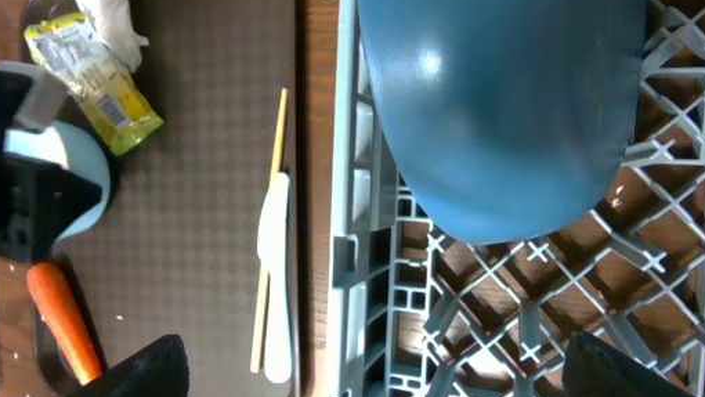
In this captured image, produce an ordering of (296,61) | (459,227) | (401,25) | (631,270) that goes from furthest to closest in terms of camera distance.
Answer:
(296,61) → (631,270) → (459,227) → (401,25)

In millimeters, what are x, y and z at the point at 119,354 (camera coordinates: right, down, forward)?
(-227, 153, 448)

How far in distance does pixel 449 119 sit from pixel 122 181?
389 mm

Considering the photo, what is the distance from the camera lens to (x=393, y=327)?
33.6cm

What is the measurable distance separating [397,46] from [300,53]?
25.1 centimetres

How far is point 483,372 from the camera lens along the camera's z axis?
1.056 ft

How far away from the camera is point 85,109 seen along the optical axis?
41.1cm

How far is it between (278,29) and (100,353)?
36.0cm

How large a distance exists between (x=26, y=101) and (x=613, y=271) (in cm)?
40.6

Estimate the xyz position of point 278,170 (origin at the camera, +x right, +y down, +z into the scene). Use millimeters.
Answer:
(-59, -22, 368)

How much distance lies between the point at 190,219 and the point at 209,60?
0.460 ft

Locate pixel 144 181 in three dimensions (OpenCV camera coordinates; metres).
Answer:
(-0.192, -0.015, 0.426)

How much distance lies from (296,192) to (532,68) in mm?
252

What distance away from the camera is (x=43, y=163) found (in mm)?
312

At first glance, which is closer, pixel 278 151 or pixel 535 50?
pixel 535 50

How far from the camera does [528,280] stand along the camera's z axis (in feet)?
1.015

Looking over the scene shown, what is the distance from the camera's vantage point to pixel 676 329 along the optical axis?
0.274 m

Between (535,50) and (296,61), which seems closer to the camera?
(535,50)

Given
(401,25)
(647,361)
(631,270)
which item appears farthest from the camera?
(631,270)

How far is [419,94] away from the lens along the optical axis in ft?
0.439

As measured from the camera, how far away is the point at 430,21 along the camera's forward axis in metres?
0.127

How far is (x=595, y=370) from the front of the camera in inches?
3.31
